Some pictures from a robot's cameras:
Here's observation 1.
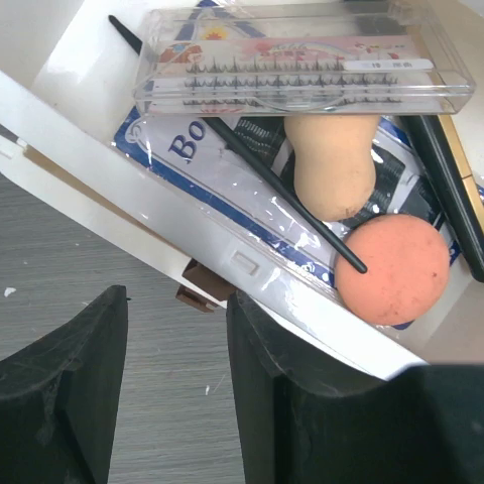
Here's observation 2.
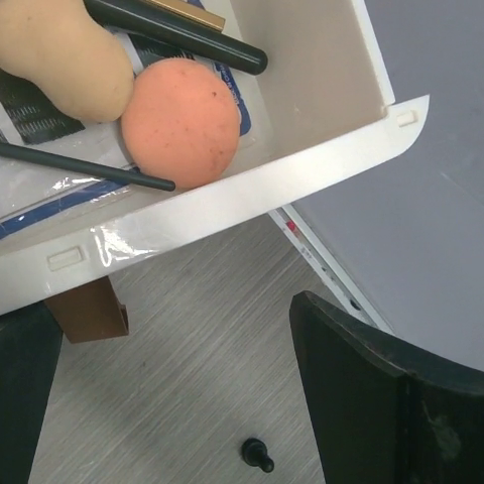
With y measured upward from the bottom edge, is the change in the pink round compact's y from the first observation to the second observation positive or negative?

positive

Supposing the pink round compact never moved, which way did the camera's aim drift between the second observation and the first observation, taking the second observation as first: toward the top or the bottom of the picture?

the top

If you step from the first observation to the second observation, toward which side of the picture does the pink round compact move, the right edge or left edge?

left edge

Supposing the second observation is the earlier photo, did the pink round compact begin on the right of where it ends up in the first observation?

no

